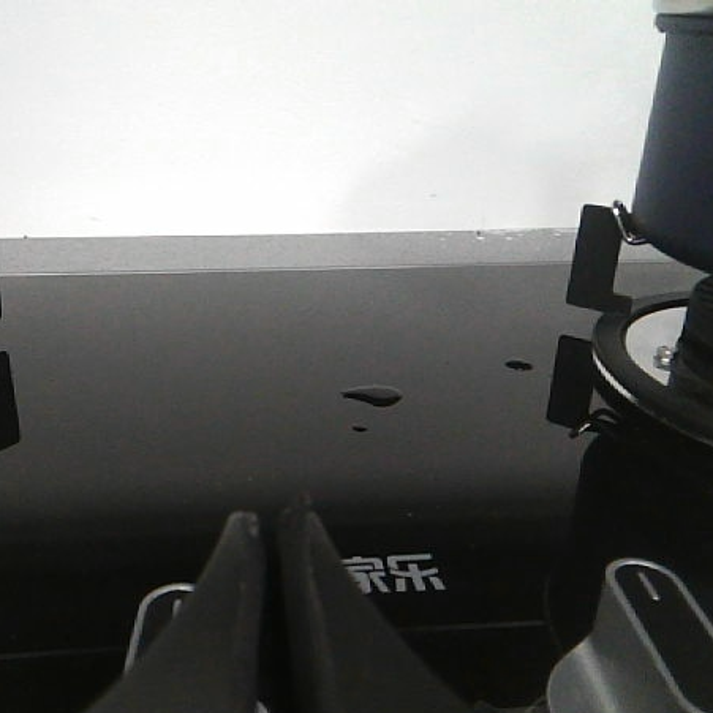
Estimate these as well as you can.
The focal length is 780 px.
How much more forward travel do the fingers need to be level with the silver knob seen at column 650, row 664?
approximately 0.022 m
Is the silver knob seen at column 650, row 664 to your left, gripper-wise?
no
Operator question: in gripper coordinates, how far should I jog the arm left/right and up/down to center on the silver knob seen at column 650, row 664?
right: 0.073 m, then down: 0.038 m
